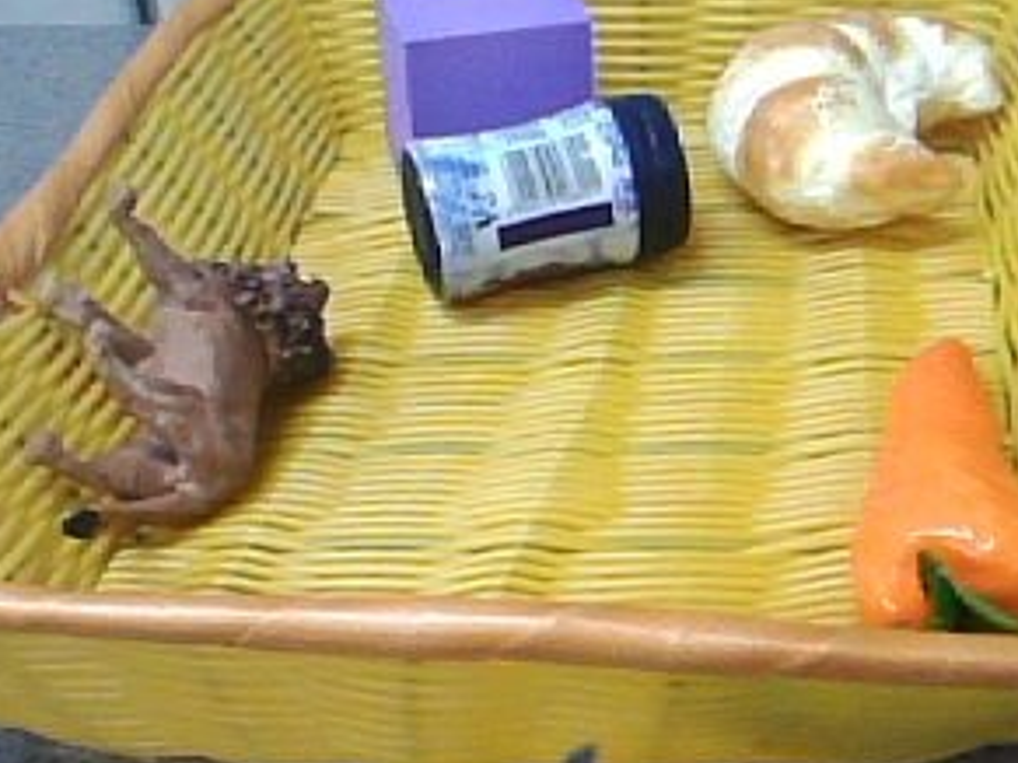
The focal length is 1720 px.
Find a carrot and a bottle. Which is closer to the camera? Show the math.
Carrot: at (953, 498), depth ≈ 34.5 cm
Bottle: at (578, 190), depth ≈ 48.9 cm
Compare the depths: 34.5 < 48.9
Closer to the camera: carrot
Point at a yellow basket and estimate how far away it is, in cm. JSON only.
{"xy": [547, 526], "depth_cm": 41.2}
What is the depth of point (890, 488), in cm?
35.9
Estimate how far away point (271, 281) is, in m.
0.459
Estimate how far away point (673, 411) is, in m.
0.457
